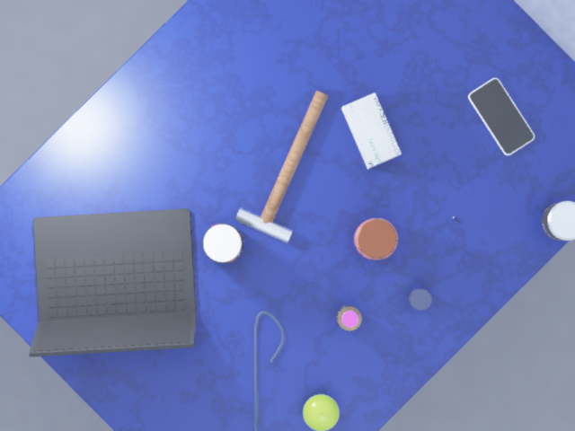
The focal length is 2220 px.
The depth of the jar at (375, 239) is 4.15 m.
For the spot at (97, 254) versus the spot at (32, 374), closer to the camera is the spot at (97, 254).
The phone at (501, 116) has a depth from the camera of 4.28 m.
